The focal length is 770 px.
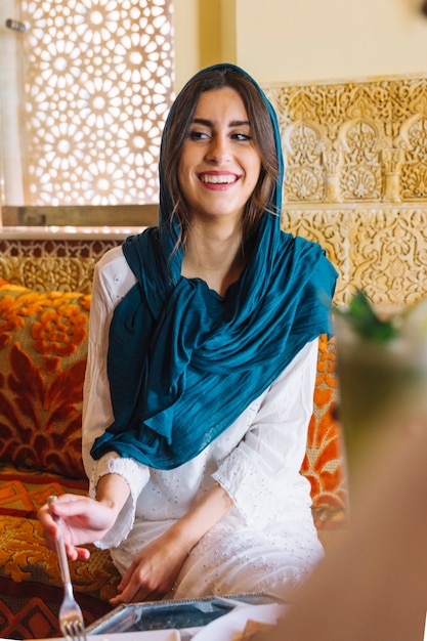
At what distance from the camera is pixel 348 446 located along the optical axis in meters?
0.48

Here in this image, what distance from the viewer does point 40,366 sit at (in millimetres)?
2178

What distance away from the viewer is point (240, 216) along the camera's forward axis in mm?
1556

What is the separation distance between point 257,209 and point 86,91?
1560 mm

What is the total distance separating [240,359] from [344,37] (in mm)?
1241

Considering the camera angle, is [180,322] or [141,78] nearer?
[180,322]

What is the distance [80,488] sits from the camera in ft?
6.75

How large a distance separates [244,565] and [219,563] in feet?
0.17

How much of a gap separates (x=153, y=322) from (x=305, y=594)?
1.07 metres

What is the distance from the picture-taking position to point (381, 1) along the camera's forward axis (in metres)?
2.21

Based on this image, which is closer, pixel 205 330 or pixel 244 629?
pixel 244 629

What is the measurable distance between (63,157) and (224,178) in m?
1.63

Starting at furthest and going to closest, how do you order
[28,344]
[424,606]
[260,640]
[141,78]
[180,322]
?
1. [141,78]
2. [28,344]
3. [180,322]
4. [260,640]
5. [424,606]

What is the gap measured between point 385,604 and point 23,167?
2.80 m

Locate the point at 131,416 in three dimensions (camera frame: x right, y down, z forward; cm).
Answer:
(-16, 18, 146)

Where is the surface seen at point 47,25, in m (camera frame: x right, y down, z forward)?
(-0.62, -1.11, 2.89)

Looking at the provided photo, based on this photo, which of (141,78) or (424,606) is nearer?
(424,606)

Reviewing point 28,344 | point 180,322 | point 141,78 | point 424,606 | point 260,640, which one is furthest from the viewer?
point 141,78

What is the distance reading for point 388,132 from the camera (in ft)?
7.52

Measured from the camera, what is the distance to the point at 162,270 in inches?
60.1

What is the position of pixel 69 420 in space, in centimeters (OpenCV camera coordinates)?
(-40, 27, 211)

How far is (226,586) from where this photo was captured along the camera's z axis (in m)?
1.22

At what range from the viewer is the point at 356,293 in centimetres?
49
